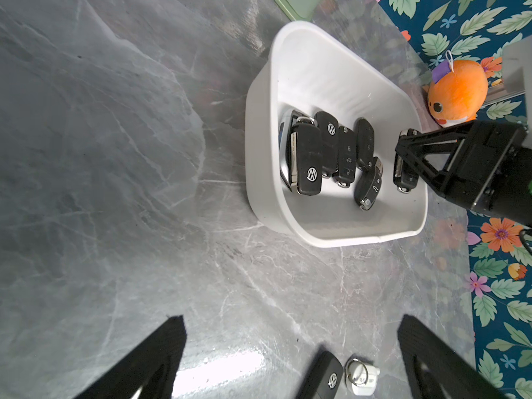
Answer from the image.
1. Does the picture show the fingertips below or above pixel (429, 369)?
Above.
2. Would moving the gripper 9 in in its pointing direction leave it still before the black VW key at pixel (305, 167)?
Nope.
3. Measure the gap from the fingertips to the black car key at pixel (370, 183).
About 8.9 in.
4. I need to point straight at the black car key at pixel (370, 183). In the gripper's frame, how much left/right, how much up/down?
3.7 in right / 0.9 in down.
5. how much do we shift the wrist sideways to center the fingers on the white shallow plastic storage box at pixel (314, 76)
0.7 in right.
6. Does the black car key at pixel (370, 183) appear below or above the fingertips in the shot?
Above.
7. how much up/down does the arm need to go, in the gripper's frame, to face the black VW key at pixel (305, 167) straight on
0.8 in up.
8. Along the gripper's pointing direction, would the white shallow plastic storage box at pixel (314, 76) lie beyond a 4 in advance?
Yep.
